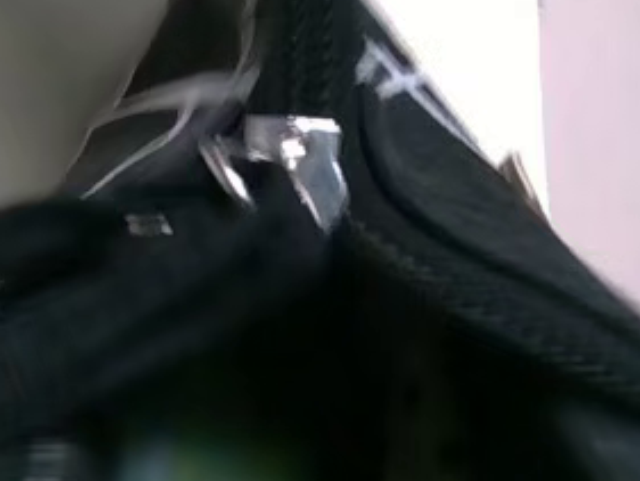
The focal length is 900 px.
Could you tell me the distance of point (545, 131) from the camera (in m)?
0.356

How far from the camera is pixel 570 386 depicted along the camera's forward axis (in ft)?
0.222

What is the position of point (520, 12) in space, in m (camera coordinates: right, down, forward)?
(0.079, -0.090, 0.365)

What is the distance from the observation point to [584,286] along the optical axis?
0.238 feet

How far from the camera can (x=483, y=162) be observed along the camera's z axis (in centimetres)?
8.2

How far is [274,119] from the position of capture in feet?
0.251

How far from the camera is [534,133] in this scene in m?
0.345

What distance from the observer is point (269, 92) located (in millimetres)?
78

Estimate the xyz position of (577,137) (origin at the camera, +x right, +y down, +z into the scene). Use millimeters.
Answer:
(104, -42, 379)

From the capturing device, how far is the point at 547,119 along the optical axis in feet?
1.182

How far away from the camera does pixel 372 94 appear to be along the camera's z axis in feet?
0.266

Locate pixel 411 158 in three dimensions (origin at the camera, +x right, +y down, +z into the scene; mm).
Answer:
(8, -7, 77)
